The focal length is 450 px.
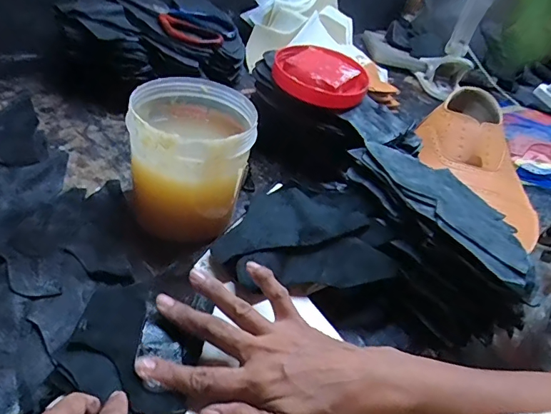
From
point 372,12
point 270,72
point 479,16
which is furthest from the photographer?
point 372,12

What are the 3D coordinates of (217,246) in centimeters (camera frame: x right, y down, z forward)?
(-5.4, 3.7, 42.1)

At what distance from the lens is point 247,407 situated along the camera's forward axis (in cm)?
30.1

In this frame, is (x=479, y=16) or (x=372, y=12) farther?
(x=372, y=12)

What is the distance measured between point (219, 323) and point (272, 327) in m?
0.041

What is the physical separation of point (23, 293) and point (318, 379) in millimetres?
249

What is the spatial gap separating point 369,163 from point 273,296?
18.4 centimetres

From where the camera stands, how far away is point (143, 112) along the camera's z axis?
1.456ft

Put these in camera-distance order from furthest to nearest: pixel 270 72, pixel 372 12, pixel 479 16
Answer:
pixel 372 12 > pixel 479 16 > pixel 270 72

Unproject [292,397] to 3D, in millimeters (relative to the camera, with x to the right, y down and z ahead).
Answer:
(11, 125, 296)

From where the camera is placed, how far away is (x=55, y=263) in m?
0.400

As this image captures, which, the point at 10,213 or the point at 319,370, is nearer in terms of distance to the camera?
the point at 319,370

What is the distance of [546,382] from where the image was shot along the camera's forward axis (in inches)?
13.17

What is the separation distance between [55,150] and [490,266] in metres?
0.480

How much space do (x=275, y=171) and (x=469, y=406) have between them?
369 millimetres

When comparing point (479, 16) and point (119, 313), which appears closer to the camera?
point (119, 313)

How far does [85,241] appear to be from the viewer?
0.428 m

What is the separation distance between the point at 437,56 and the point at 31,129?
0.781m

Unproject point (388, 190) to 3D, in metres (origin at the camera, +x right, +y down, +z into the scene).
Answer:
(0.109, -0.016, 0.433)

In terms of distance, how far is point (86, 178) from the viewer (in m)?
0.507

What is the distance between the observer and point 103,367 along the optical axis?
314mm

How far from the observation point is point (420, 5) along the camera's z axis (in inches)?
43.90

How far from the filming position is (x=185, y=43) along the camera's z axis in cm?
58.8
